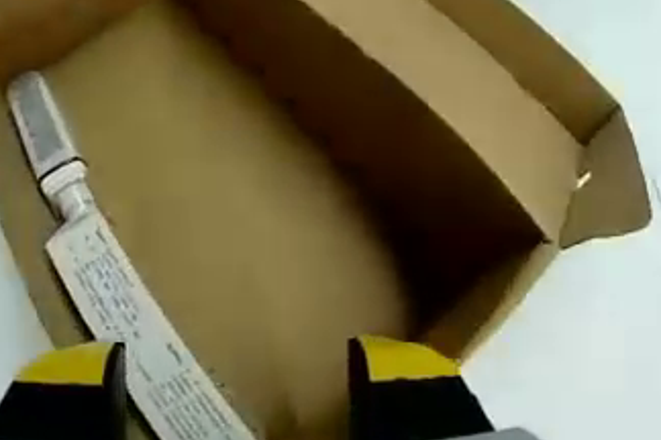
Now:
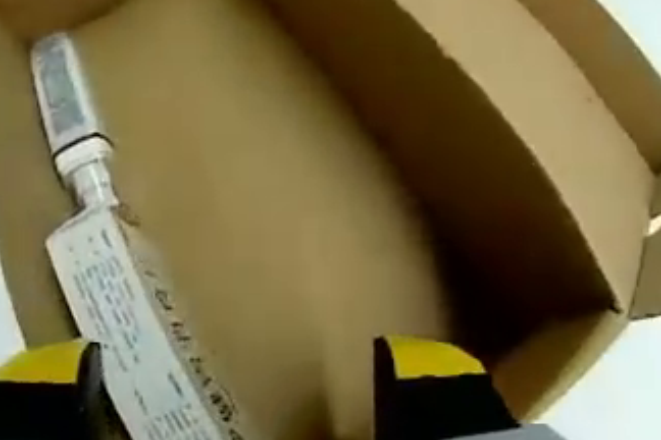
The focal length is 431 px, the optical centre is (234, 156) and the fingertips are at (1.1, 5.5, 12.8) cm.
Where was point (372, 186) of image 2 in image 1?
[320, 183]
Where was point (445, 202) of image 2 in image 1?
[385, 187]
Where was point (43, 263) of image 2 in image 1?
[46, 264]
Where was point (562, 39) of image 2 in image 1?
[483, 42]
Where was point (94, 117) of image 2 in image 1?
[71, 143]
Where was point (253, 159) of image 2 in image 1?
[215, 170]
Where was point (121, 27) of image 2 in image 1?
[87, 64]
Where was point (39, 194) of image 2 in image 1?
[33, 208]
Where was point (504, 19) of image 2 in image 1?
[426, 29]
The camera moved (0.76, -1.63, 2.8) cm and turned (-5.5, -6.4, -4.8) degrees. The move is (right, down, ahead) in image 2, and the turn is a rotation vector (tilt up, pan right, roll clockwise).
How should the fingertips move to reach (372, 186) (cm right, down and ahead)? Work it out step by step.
Same point in image 1: (320, 183)
Lens distortion: small
Corrected for the turn = (320, 183) rotated by (5.5, 6.4, 4.8) degrees = (370, 151)
Disparity in y = 151 - 186 = -35 px
Pixels from centre = 151 - 156 = -5 px
Depth = (focal length * move down - pixels from centre * move ahead) / disparity = (431 * (-1.63) - (-5) * 2.8) / (-35) = (-702.53 - (-14)) / (-35) = -688.53 / (-35) = 19.7 cm
Right of the camera ≈ 6.6 cm
Down from the camera ≈ 1.4 cm
From the fingertips = (right, down, depth) - fingertips = (6.6, 1.4, 19.7) - (1.1, 5.5, 12.8) = (5.5, -4.1, 6.9) cm
Between the fingers? no
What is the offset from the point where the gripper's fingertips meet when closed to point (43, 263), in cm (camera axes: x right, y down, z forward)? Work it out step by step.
Same point in image 1: (46, 264)
Lens distortion: large, but it mostly cancels out here
Corrected for the turn = (46, 264) rotated by (5.5, 6.4, 4.8) degrees = (97, 204)
Disparity in y = 204 - 263 = -59 px
Pixels from centre = 204 - 156 = 48 px
Depth = (focal length * move down - pixels from centre * move ahead) / disparity = (431 * (-1.63) - 48 * 2.8) / (-59) = (-702.53 - 134.4) / (-59) = -836.93 / (-59) = 14.2 cm
Right of the camera ≈ -6.9 cm
Down from the camera ≈ 3.9 cm
From the fingertips = (right, down, depth) - fingertips = (-6.9, 3.9, 14.2) - (1.1, 5.5, 12.8) = (-8.0, -1.6, 1.4) cm
Between the fingers? no
